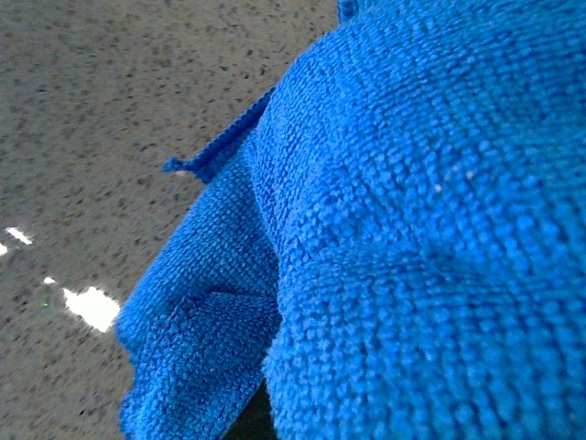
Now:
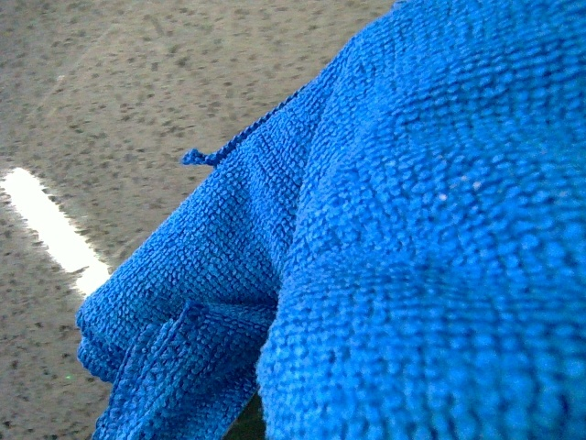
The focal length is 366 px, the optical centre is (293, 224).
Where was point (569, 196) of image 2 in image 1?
moved
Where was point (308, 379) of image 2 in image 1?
moved
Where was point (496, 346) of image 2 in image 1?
moved
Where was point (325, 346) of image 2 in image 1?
moved
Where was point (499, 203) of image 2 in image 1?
moved
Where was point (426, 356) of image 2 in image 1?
moved
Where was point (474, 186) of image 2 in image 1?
moved
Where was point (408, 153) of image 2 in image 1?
moved
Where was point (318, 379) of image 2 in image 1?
moved
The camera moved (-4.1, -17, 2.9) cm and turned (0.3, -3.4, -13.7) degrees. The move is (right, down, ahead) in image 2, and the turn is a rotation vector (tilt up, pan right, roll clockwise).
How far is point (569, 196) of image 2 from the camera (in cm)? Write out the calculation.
In image 1: it moved, so can't triangulate
Depth by eye ≈ 5.4 cm
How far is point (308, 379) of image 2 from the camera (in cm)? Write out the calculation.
In image 1: it moved, so can't triangulate
Depth by eye ≈ 5.7 cm
